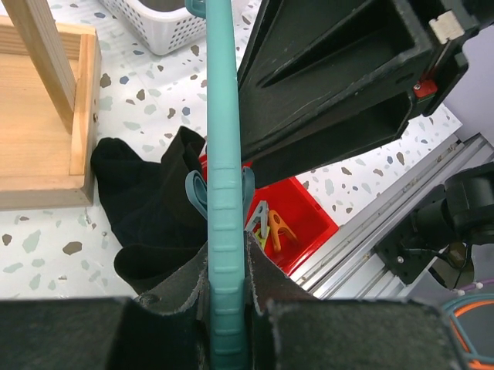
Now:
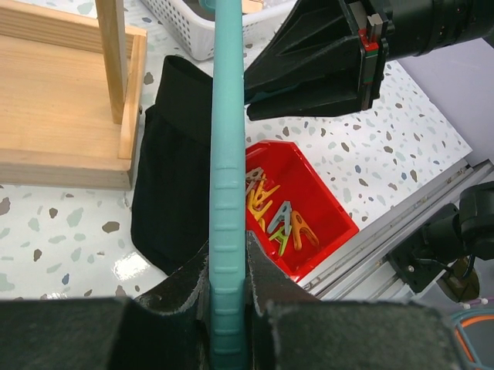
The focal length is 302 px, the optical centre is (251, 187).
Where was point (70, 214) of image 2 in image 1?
[26, 239]
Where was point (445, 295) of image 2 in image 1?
[438, 283]
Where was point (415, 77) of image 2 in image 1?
hidden
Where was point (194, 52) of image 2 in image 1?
[153, 47]
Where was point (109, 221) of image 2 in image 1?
[70, 242]
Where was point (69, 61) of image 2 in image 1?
[13, 69]
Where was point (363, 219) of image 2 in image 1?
[348, 210]
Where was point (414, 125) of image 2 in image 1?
hidden
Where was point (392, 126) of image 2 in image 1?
hidden
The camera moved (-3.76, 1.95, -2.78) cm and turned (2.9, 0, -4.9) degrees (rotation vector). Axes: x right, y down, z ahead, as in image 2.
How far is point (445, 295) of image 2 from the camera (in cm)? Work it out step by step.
Same point in image 1: (438, 283)
Lens distortion: small
Corrected for the turn = (438, 283) rotated by (-2.9, 0, 4.9) degrees = (432, 316)
Parallax in y = 316 − 295 = 21 px
Pixels from centre = 316 − 187 = 129 px
Depth = (focal length × move down − pixels from centre × move ahead) ÷ parallax = (302 × 1.95 − 129 × (-2.78)) ÷ 21 = (588.9 − (-358.62)) ÷ 21 = 947.52 ÷ 21 = 45.1 cm
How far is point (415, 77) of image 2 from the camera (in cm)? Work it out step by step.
Same point in image 1: hidden, so can't triangulate
Depth by eye ≈ 70.0 cm
